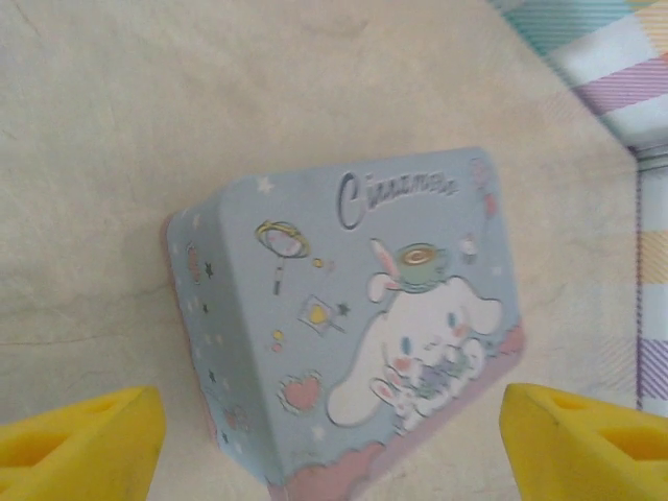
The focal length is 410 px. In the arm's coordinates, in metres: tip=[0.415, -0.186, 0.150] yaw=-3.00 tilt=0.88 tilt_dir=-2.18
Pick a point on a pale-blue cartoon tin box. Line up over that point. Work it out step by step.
Pale-blue cartoon tin box: at (347, 294)
Spot straight below the gripper: (156, 358)
Offset right in the picture ≈ 0.048 m
Offset up in the picture ≈ 0.028 m
Picture right, in the arm's axes = (cos(yaw), sin(yaw)) = (cos(-3.00), sin(-3.00)) = (-0.990, -0.141)
Picture up, in the arm's axes = (-sin(yaw), cos(yaw)) = (0.141, -0.990)
Move = offset right × picture right + offset up × picture up = 0.048 × (-0.990, -0.141) + 0.028 × (0.141, -0.990) = (-0.044, -0.034) m
Goal = tip + move = (0.415, -0.186) + (-0.044, -0.034) = (0.371, -0.220) m
Length of the move = √((-0.044)² + (-0.034)²) = 0.056 m
Already lined up (within 0.02 m)? 0.056 ≥ 0.02, so no
